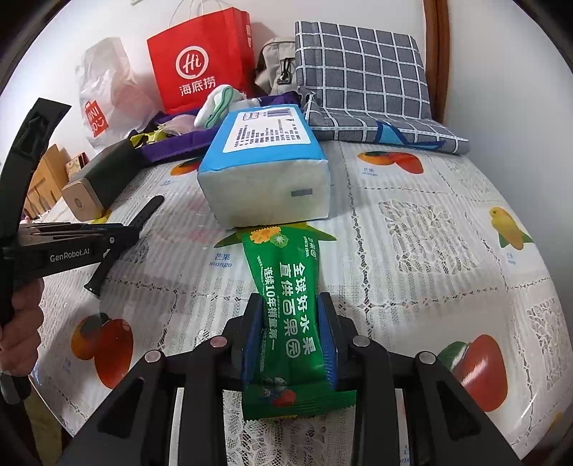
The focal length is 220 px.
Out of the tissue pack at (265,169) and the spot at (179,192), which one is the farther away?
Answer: The spot at (179,192).
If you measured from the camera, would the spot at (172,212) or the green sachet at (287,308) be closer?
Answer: The green sachet at (287,308).
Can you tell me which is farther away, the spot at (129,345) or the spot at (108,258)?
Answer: The spot at (108,258).
